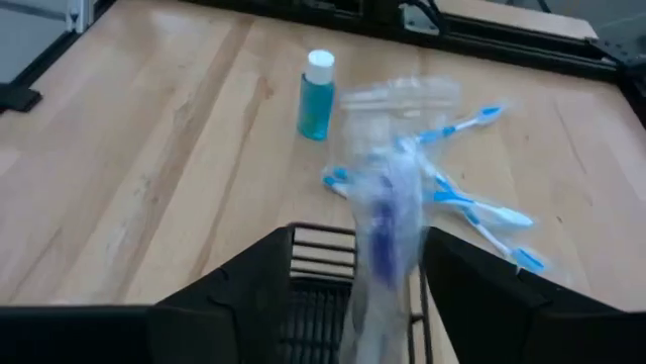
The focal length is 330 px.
I need to know which of the toothbrush at (490, 112) and the white cap is farther from the camera.
Answer: toothbrush
how wide the white cap is, in cm?
Answer: 2.3
